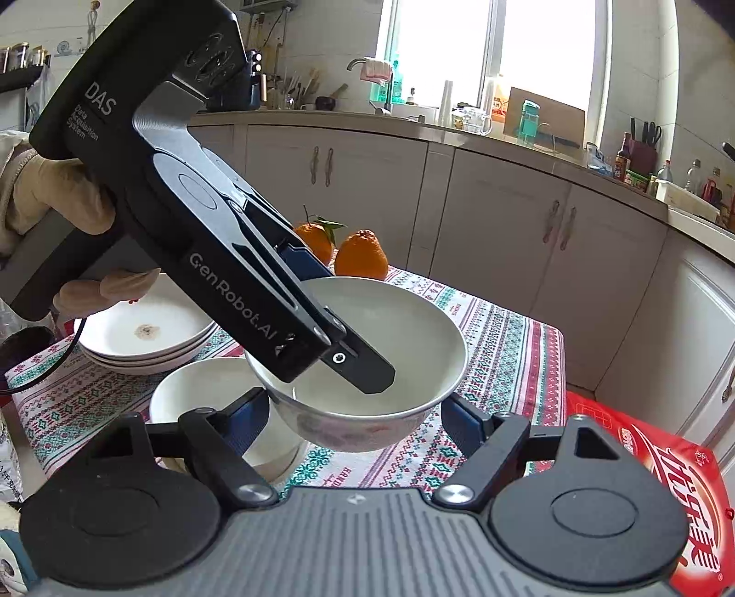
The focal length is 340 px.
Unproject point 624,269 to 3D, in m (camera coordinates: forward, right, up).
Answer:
(0.841, 0.860, 0.148)

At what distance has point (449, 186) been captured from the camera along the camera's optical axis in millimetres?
1008

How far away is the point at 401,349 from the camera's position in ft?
0.61

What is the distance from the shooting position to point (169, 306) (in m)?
0.40

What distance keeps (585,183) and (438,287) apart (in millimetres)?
662

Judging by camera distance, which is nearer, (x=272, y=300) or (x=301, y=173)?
(x=272, y=300)

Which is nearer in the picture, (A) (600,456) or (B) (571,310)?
(A) (600,456)

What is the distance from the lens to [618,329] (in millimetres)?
922

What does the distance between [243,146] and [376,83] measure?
695 millimetres

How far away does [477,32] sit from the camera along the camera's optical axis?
1.14 m

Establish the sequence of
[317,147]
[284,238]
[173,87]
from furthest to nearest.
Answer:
[317,147]
[284,238]
[173,87]

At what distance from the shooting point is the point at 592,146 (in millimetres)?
1043

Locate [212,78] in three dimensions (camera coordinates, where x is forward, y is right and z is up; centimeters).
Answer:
(12.0, -6.6, 10.9)

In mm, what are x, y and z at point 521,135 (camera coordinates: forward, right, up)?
(1055, 628, 682)

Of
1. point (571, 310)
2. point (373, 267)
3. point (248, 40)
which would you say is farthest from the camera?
point (248, 40)

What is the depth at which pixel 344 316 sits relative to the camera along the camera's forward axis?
19.5 cm

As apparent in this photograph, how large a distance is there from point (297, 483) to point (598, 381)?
123.8cm

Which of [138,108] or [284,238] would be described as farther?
[284,238]

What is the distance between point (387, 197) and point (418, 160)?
170mm

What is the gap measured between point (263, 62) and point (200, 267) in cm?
203.1

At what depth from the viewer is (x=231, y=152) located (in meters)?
1.28

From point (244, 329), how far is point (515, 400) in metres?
0.35

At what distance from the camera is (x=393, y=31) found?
4.139ft
